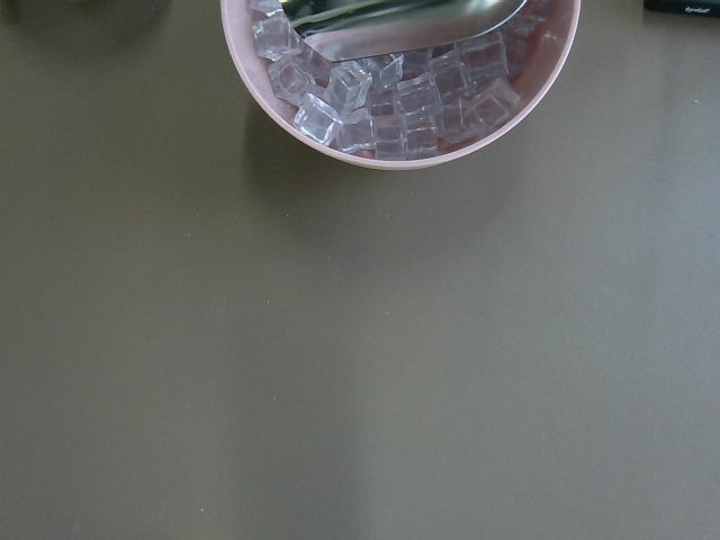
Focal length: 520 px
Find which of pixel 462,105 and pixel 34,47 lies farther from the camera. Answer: Pixel 34,47 is the farther one.
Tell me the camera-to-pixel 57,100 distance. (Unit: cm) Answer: 38.7 centimetres, roughly.
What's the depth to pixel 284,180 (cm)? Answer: Depth: 38.0 centimetres.
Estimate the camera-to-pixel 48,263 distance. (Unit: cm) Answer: Its depth is about 38.1 centimetres.
